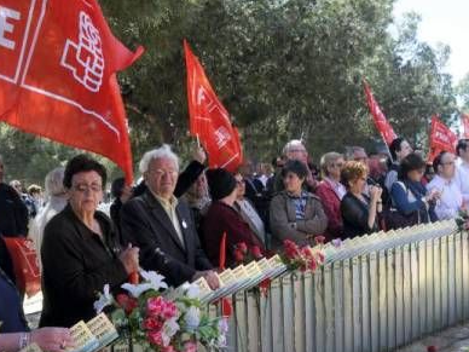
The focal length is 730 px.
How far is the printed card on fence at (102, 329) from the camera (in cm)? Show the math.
Edges: (94, 317), (112, 341)
Actual span ≈ 13.5 cm
Apparent span = sqrt((112 - 94)^2 + (341 - 317)^2) = 30 px
Distance = focal length * actual span / apparent span = 730 * 13.5 / 30 = 328.5 cm
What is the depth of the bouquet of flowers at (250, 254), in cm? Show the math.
Edges: (233, 254), (263, 254)
Actual span ≈ 21.9 cm
Apparent span = 263 - 233 = 30 px
Distance = focal length * actual span / apparent span = 730 * 21.9 / 30 = 532.9 cm
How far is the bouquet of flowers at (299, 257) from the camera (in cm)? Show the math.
Edges: (280, 251), (322, 263)
Actual span ≈ 32.8 cm
Apparent span = sqrt((322 - 280)^2 + (263 - 251)^2) = 44 px
Distance = focal length * actual span / apparent span = 730 * 32.8 / 44 = 544.2 cm
